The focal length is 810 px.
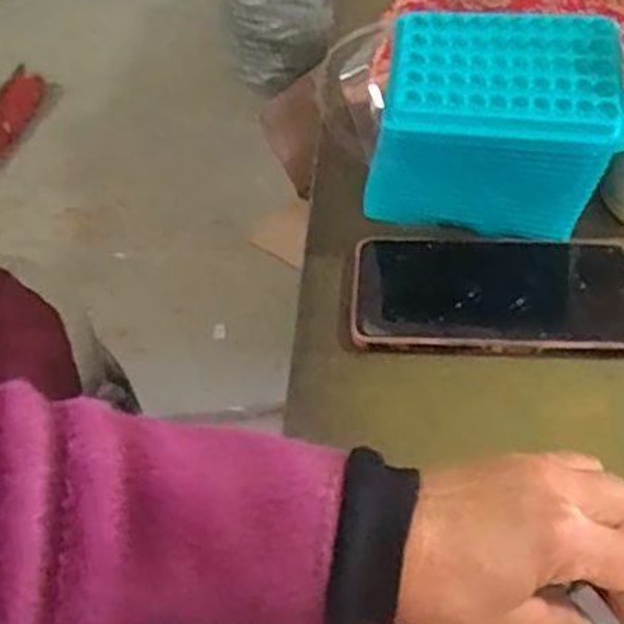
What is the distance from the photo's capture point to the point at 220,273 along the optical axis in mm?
1369

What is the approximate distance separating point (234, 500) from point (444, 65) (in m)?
0.263

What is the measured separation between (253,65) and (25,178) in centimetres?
48.2

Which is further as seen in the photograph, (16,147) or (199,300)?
(16,147)

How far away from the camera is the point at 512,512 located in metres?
0.314

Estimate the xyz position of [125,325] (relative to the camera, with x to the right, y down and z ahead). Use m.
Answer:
(-0.301, 0.021, 1.344)

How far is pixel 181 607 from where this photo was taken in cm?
33.1

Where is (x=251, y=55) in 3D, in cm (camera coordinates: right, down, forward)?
(-11.8, -50.1, 158.9)

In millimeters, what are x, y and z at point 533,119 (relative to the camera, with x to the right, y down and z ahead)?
(118, -102, 423)

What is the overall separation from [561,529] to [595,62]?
0.261m

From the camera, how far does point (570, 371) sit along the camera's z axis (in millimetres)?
450

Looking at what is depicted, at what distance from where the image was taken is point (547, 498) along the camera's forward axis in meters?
0.315

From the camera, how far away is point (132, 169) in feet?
5.257

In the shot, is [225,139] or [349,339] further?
[225,139]

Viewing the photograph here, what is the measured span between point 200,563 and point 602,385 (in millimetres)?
249

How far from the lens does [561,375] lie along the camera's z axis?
450 mm

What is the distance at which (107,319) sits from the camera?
134.3cm

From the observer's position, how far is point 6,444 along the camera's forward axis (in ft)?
1.083

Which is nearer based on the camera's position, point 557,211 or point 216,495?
point 216,495

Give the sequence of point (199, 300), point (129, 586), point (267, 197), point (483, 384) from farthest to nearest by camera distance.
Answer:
1. point (267, 197)
2. point (199, 300)
3. point (483, 384)
4. point (129, 586)

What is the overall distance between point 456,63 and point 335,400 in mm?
198

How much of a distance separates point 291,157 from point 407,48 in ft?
2.654

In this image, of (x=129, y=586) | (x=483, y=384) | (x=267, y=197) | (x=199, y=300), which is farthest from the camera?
(x=267, y=197)
